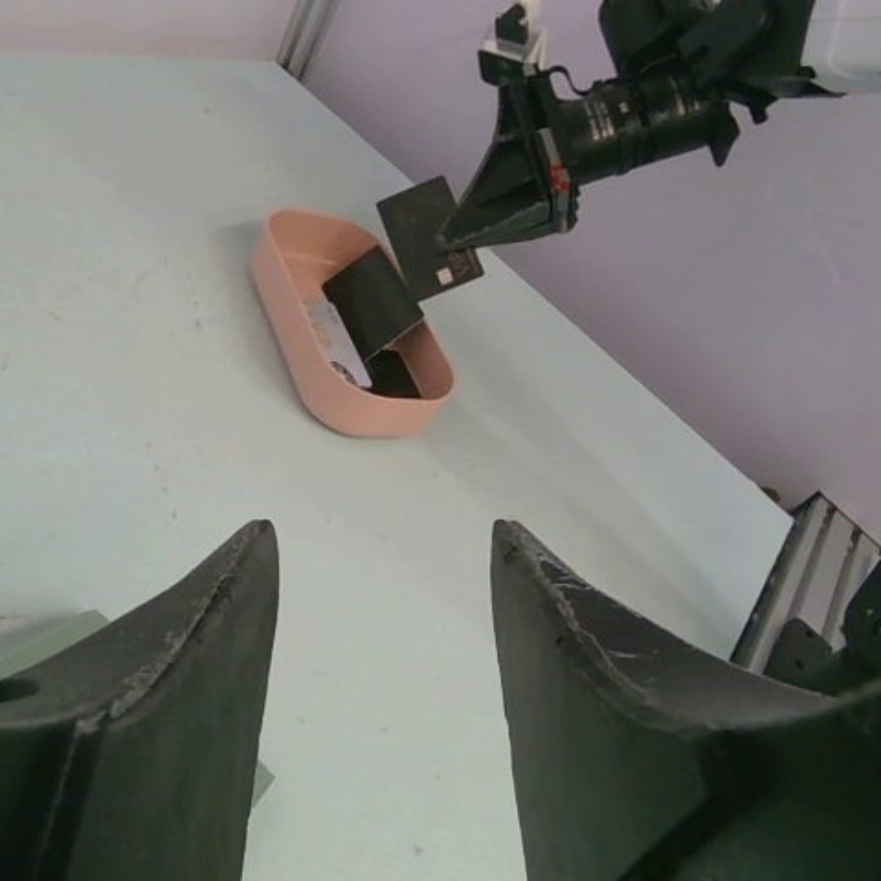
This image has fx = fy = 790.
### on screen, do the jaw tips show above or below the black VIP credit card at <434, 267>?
Below.

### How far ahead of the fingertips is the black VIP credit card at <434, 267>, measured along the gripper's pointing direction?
36.8 centimeters.

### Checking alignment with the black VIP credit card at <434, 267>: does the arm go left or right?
Right!

